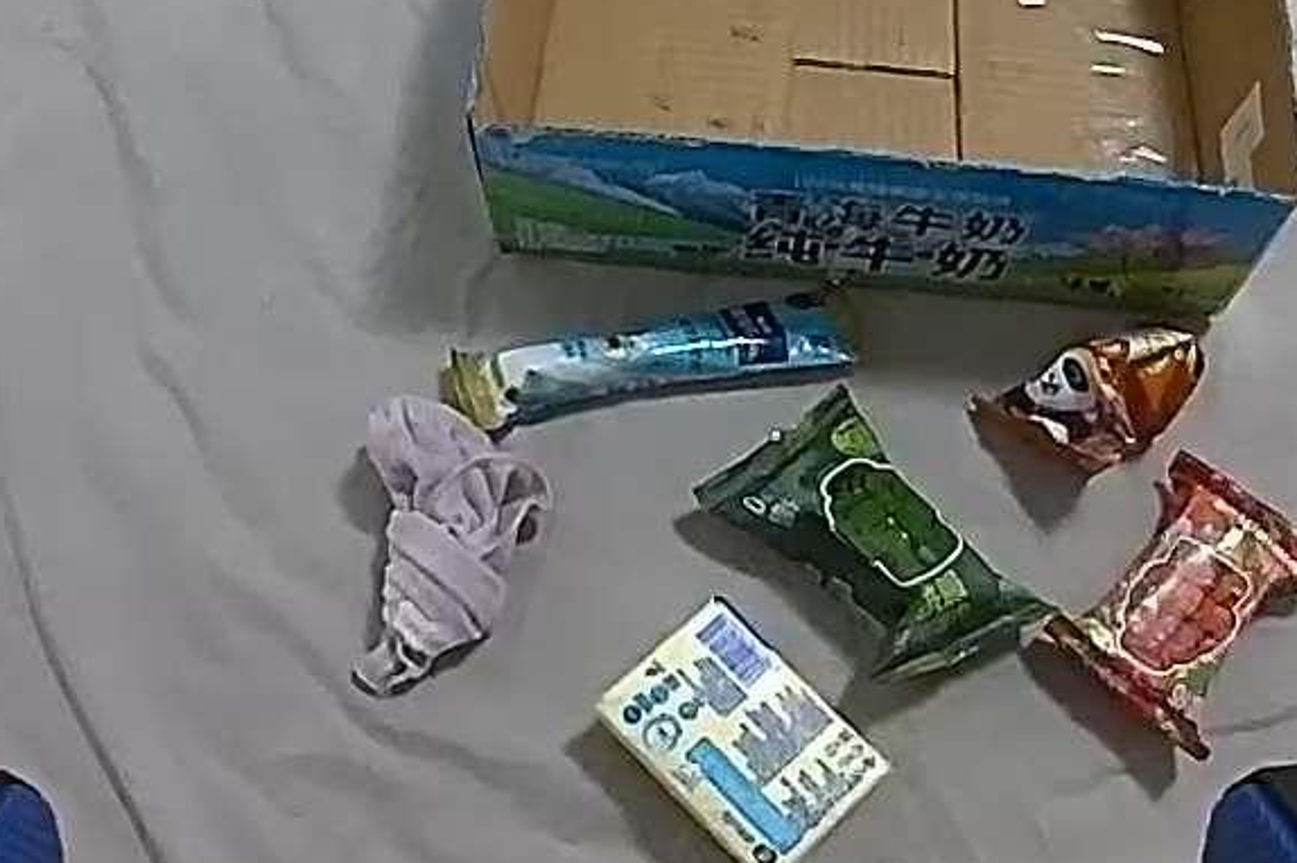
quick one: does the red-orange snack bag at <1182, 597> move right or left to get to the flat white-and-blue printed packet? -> Left
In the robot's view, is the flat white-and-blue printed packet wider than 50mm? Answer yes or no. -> Yes
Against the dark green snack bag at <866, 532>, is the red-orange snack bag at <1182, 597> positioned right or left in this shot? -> Right
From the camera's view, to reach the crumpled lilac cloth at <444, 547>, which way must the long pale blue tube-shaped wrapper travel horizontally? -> Left
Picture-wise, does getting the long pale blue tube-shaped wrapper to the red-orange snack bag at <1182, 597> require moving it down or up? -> Down
